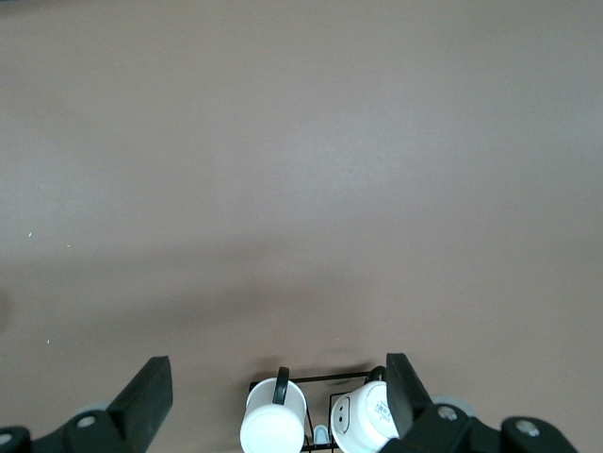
**Is the cup at (275,414) still farther away than 200 millimeters along the line the tool tip is pointing? True or false?**
True

